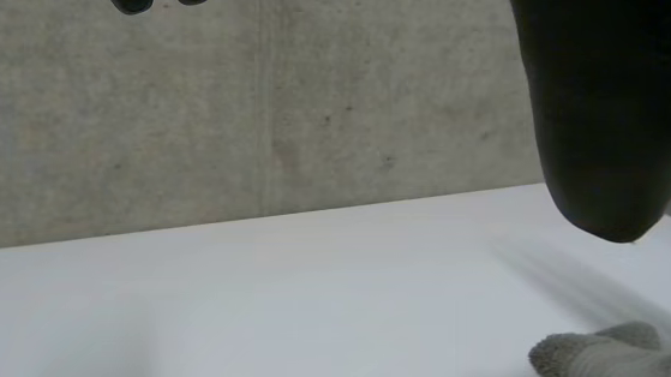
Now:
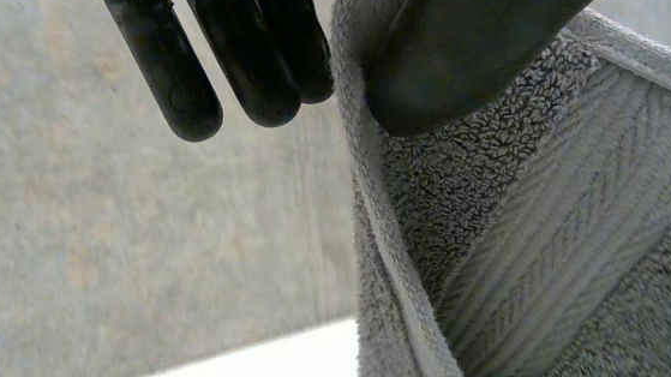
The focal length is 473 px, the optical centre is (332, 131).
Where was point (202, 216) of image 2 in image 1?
[155, 98]
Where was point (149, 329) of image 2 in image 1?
[96, 196]
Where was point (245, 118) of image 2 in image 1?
[207, 5]
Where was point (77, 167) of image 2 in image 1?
[29, 32]
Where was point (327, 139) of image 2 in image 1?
[291, 40]
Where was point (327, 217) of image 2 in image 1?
[281, 117]
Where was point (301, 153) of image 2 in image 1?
[263, 50]
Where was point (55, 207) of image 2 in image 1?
[6, 68]
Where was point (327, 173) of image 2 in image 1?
[286, 74]
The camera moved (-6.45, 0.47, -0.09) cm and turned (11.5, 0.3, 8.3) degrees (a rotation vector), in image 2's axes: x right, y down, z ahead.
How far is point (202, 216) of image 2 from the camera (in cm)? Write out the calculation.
Same point in image 1: (155, 98)
Lens distortion: small
Corrected for the turn = (155, 98) rotated by (-11.5, -0.3, -8.3) degrees = (154, 220)
Parallax in x = 154 - 202 = -48 px
Pixels from centre = 154 - 332 = -178 px
Depth = (focal length · move right - pixels from centre · move ahead) / parallax = (473 · (-6.45) - (-178) · (-0.09)) / (-48) = (-3050.85 - 16.02) / (-48) = -3066.87 / (-48) = 63.9 cm
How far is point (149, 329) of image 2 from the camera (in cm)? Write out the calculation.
Same point in image 1: (96, 196)
Lens distortion: small
Corrected for the turn = (96, 196) rotated by (-11.5, -0.3, -8.3) degrees = (99, 333)
Parallax in x = 99 - 149 = -50 px
Pixels from centre = 99 - 332 = -233 px
Depth = (focal length · move right - pixels from centre · move ahead) / parallax = (473 · (-6.45) - (-233) · (-0.09)) / (-50) = (-3050.85 - 20.97) / (-50) = -3071.82 / (-50) = 61.4 cm
